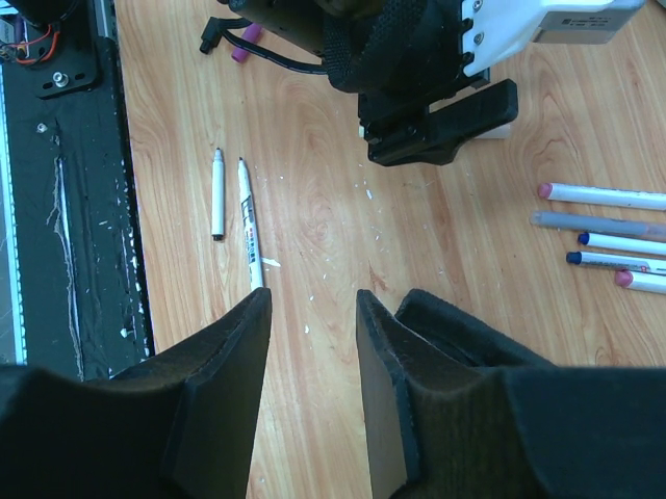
**I want to know how far pixel (347, 404) is from the camera. Reply in plain English.**
The depth of pixel (347, 404) is 326 mm.

**Report the depth value at pixel (257, 269). Reply in plain English.**
The z-distance from the camera to pixel (257, 269) is 342 mm.

**Could you check which is nearer to the camera, pixel (521, 371) or pixel (209, 360)? Reply in plain English.**
Of pixel (521, 371) and pixel (209, 360), nearest the camera position is pixel (521, 371).

**Taking 700 mm as the threshold, is pixel (235, 48) beyond it from the camera? Yes or no?**
no

**What distance is pixel (85, 312) from the camera at? Reply in plain English.**
Seen from the camera, pixel (85, 312) lies at a depth of 367 mm.

**What's the straight distance from pixel (235, 48) over to pixel (85, 312)? Reply in plain English.**
The Euclidean distance from pixel (235, 48) to pixel (85, 312) measures 282 mm.

